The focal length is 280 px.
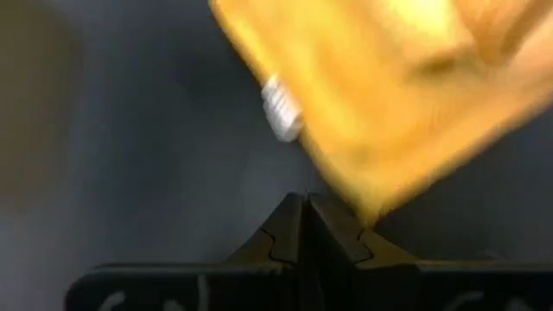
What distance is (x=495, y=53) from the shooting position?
121 millimetres

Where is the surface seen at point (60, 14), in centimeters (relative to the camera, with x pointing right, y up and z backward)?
(-13.4, 8.8, -17.0)

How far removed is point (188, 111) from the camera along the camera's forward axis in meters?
0.138

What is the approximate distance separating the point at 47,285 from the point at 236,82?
0.419 ft

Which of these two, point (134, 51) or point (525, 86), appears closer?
point (525, 86)

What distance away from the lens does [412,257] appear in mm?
61

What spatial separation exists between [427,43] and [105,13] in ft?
0.577

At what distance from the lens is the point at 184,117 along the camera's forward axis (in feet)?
0.451

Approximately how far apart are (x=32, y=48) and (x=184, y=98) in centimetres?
10.9

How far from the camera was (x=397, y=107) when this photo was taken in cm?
11.9

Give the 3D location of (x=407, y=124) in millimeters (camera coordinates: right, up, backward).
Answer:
(54, 14, -118)

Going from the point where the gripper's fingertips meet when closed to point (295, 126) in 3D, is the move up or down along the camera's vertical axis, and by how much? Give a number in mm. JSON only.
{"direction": "up", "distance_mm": 32}

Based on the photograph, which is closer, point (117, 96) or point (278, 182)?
point (278, 182)

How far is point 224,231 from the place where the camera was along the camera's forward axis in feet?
0.394

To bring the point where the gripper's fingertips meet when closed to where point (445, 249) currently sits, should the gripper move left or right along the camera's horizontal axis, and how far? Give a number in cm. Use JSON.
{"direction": "right", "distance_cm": 5.3}

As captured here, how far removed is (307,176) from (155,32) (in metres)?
0.117

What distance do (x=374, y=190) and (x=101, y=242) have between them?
0.124 m

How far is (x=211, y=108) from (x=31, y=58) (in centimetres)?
12.2

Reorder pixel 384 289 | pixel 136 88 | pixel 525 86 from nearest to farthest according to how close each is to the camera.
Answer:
pixel 384 289 → pixel 525 86 → pixel 136 88

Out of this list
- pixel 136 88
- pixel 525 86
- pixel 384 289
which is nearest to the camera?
pixel 384 289

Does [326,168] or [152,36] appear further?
[152,36]

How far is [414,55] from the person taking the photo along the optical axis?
12.0 centimetres

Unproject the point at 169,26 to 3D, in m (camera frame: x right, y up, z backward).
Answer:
(-0.060, 0.073, -0.154)

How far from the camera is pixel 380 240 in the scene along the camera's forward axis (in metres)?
0.068

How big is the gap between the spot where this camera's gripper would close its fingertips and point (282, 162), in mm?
24

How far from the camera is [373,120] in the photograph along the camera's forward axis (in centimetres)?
11.9

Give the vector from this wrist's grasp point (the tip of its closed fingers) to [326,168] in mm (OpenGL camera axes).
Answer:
(10, 15, -8)
